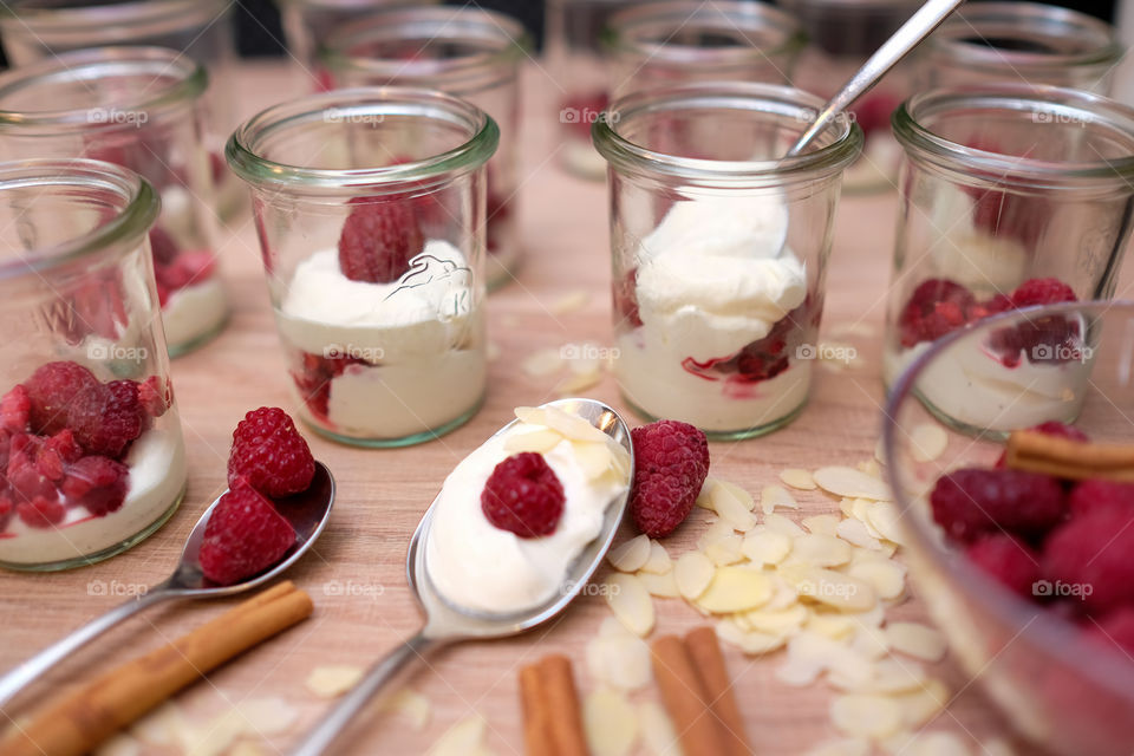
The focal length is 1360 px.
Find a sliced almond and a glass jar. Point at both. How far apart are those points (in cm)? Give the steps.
Sliced almond: pixel (852, 483), depth ≈ 32.7 cm
Glass jar: pixel (376, 254), depth ≈ 33.3 cm
Gap across the image ≈ 12.8 cm
Depth gap = 33.3 − 32.7 = 0.6 cm
Straight-line distance = √(gap across the image² + depth gap²) = √(12.8² + 0.6²) = 12.8 cm
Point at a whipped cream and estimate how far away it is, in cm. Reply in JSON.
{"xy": [503, 553], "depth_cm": 28.6}
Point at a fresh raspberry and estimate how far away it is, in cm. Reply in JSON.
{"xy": [996, 502], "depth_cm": 27.3}
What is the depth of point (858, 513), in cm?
31.9
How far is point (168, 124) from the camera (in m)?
0.39
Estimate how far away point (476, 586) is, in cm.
28.6
